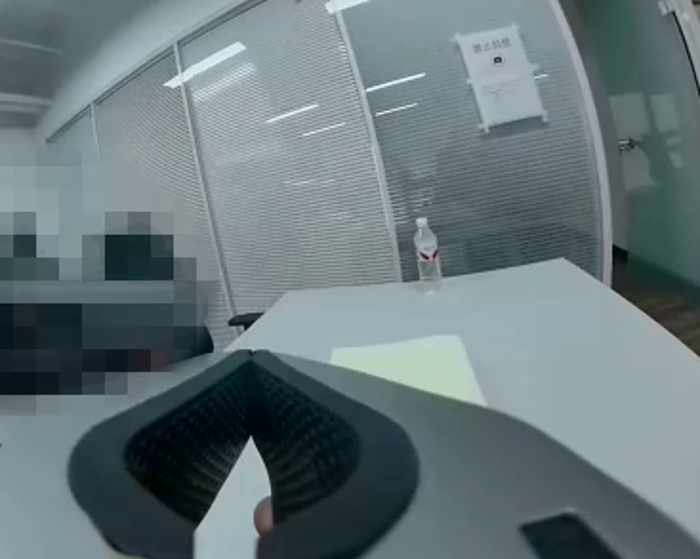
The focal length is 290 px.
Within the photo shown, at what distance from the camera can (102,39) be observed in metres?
1.229

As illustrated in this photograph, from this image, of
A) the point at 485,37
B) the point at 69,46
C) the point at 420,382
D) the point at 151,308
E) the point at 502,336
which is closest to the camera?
the point at 151,308

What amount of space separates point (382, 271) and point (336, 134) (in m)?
0.750

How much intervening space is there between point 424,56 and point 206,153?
134.5 centimetres

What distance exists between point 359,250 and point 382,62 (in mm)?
973

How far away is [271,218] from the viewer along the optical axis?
1569 millimetres

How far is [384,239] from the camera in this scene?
4.955 ft

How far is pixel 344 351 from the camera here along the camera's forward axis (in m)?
0.579

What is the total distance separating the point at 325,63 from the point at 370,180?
658mm

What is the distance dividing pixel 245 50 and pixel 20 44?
2.446 m

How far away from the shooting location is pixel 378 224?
1.489 meters

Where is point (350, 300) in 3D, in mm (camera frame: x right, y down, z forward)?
(1, 69, 984)

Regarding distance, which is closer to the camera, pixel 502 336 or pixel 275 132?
pixel 502 336

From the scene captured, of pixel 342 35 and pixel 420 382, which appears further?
pixel 342 35

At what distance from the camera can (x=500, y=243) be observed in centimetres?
144.3

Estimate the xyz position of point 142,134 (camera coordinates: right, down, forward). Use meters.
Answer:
(-1.431, -1.001, 1.487)

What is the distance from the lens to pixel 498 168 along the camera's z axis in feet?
4.333

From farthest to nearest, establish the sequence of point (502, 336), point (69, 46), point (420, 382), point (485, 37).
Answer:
point (69, 46) → point (485, 37) → point (502, 336) → point (420, 382)

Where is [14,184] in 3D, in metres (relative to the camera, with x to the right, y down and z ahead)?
(-3.233, -0.778, 1.467)

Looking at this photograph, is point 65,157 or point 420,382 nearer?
point 420,382

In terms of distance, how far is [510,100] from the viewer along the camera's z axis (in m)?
1.192

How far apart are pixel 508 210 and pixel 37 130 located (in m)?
4.235

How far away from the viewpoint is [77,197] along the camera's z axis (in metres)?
1.784
